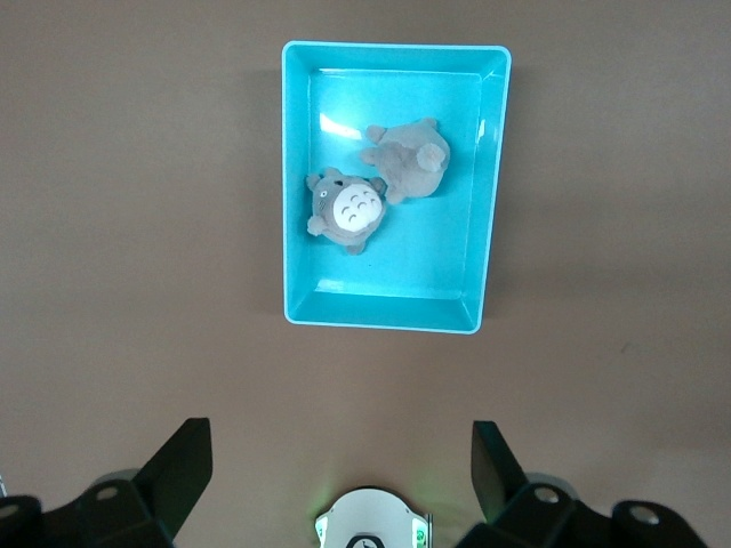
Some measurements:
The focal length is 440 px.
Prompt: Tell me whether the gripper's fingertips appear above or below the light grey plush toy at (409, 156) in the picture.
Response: In the picture, the gripper's fingertips are below the light grey plush toy at (409, 156).

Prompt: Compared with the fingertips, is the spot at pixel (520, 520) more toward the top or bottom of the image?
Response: The spot at pixel (520, 520) is closer to the bottom edge than the fingertips.

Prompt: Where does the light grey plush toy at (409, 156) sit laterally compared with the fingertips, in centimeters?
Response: 5.7 centimeters right to line up with the light grey plush toy at (409, 156).

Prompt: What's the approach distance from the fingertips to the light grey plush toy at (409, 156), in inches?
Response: 14.6 inches in the pointing direction.

